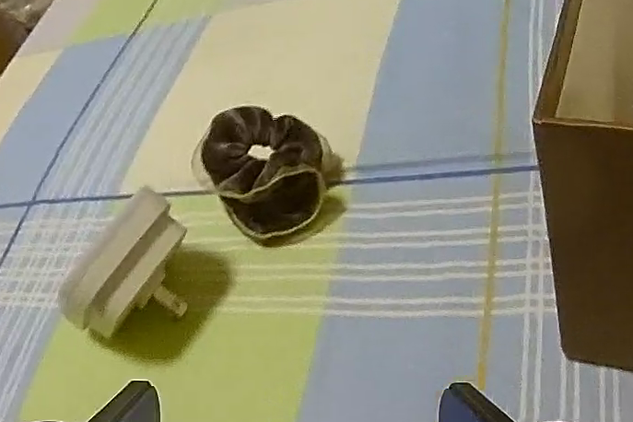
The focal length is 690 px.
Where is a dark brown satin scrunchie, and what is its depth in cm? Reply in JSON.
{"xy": [273, 198], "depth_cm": 31.9}
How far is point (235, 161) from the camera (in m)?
0.322
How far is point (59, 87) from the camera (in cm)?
50.9
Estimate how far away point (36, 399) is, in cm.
31.9
